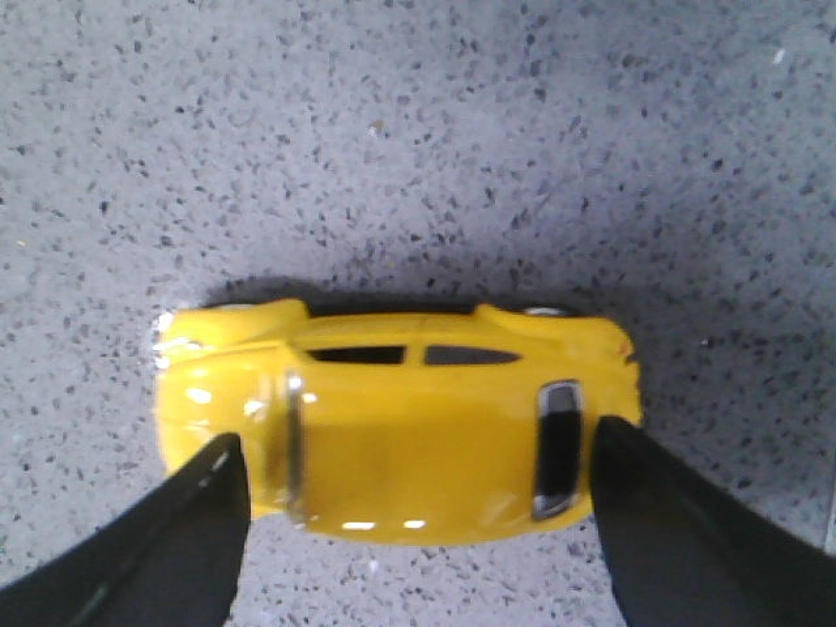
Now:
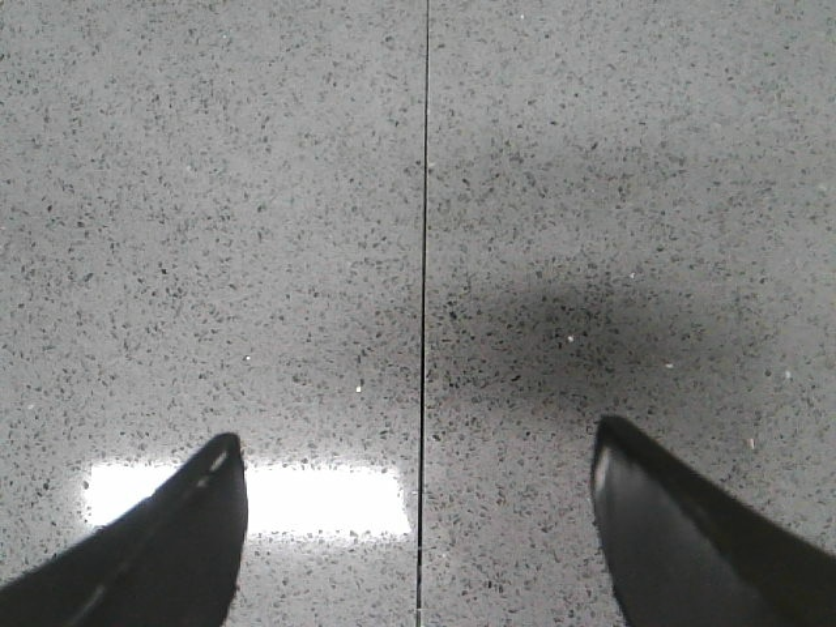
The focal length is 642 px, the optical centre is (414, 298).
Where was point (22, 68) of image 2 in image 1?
out of view
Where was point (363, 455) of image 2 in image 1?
out of view
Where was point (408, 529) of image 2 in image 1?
out of view
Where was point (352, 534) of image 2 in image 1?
out of view
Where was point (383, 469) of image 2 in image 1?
out of view
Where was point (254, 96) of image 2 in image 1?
out of view
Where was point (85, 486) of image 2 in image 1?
out of view
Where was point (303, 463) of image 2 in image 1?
out of view
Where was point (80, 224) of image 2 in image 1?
[165, 240]
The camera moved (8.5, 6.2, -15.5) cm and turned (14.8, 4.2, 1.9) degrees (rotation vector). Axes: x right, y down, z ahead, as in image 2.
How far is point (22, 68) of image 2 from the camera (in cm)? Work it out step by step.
Match in image 1: out of view, so can't triangulate
Depth by eye ≈ 31.0 cm
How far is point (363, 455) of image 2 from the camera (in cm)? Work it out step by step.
Match in image 1: out of view, so can't triangulate
Depth by eye ≈ 29.0 cm
